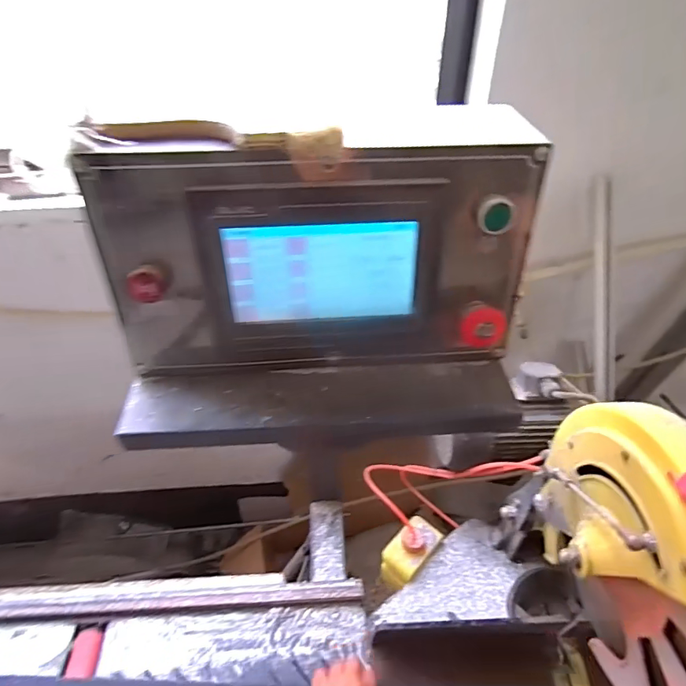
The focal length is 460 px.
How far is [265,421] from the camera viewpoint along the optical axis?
403 millimetres

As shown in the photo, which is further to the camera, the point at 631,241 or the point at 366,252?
the point at 631,241

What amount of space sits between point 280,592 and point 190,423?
47.4 centimetres

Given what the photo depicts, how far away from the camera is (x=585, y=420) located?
1.831ft

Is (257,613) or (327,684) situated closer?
(327,684)

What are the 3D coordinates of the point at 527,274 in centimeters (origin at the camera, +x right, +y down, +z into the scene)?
(35.5, -13.1, 89.0)

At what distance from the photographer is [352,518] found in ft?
4.743

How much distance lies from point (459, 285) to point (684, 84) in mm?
801

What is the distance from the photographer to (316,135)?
31.4 centimetres

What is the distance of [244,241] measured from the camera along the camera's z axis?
1.214ft

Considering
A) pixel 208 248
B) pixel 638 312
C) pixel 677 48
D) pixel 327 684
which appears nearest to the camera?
pixel 208 248

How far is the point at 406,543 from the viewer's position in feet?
2.556

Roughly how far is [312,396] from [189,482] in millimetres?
1096

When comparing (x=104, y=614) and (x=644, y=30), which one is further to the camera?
(x=644, y=30)

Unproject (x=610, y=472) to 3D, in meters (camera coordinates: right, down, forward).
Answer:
(0.287, 0.139, 0.497)

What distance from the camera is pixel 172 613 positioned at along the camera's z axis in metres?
0.732

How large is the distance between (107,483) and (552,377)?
1.286 m

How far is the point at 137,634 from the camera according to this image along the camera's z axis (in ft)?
2.344

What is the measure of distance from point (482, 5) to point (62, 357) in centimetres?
116.9

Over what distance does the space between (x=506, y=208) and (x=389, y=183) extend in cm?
9.3

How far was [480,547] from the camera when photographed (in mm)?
795

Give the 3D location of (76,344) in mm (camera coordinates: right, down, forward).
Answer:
(-686, 5, 1190)

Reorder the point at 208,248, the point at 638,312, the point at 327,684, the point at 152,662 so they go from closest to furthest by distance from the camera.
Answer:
the point at 208,248, the point at 327,684, the point at 152,662, the point at 638,312
